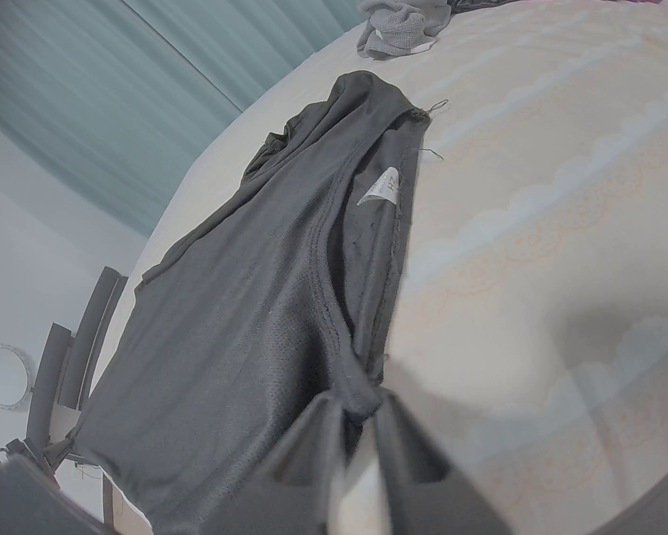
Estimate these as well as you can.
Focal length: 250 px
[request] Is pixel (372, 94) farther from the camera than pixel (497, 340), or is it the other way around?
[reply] Pixel (372, 94) sits farther back.
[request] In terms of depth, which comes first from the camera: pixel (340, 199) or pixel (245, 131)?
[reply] Pixel (340, 199) is the nearer one.
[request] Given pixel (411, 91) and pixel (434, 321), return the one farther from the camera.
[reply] Looks like pixel (411, 91).
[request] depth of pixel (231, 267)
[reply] 19.7cm.
